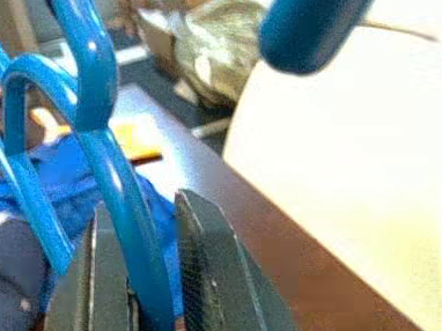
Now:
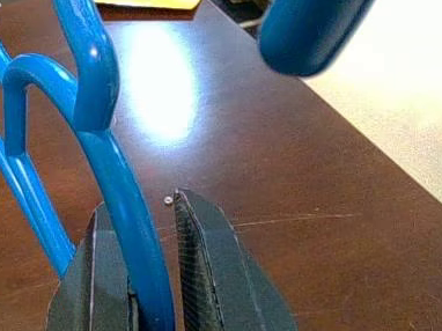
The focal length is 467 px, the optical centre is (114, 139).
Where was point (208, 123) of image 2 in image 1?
hidden
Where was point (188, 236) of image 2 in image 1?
on the gripper
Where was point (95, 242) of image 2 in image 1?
on the gripper
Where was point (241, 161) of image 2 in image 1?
hidden
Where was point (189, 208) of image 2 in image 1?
on the gripper
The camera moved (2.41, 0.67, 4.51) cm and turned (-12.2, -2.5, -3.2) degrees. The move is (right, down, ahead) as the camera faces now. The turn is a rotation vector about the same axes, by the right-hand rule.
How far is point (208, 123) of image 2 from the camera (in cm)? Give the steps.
Match in image 1: hidden, so can't triangulate
Depth by eye ≈ 36.5 cm
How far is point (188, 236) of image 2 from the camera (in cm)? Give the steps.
Match in image 1: it moves with the camera, so can't triangulate
Depth by eye ≈ 9.1 cm
